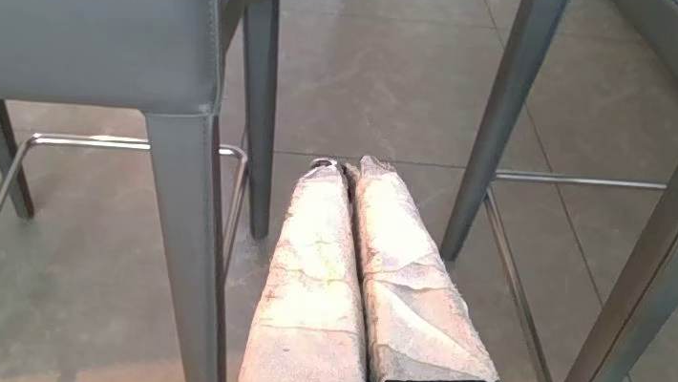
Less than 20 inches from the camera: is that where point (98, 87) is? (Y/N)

Y.

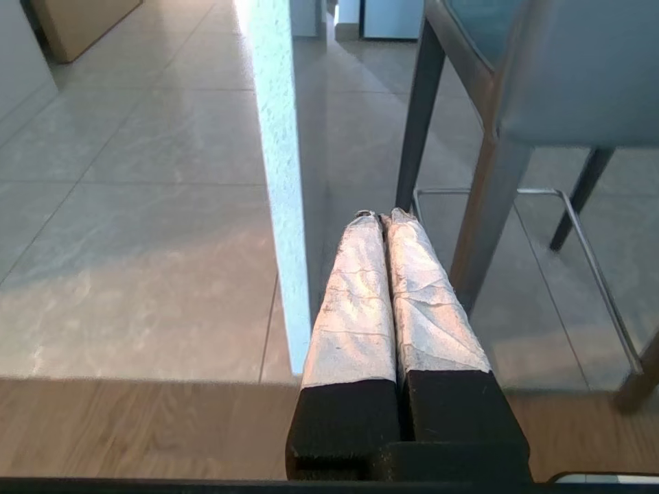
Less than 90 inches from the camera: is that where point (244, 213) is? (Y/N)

Y.

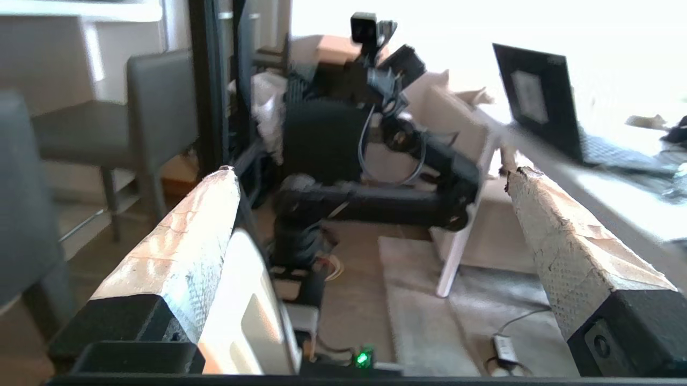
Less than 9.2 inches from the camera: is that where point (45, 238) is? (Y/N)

N.

